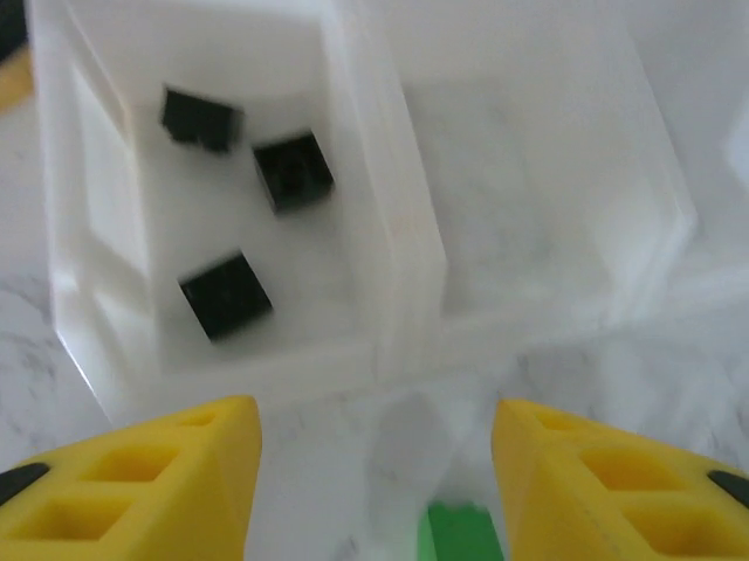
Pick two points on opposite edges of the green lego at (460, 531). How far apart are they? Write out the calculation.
Real size ≈ 3.6 cm
Endpoints: (418, 531), (495, 531)
Size in pixels = 495 - 418 = 77 px
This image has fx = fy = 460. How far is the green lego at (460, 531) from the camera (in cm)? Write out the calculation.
Distance = focal length · real size / size in pixels = 460 · 3.6 / 77 = 21.5 cm
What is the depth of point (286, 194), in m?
0.225
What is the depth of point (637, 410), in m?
0.261
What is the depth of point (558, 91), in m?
0.244
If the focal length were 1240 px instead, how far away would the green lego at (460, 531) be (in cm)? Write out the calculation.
Distance = focal length · real size / size in pixels = 1240 · 3.6 / 77 = 58.0 cm
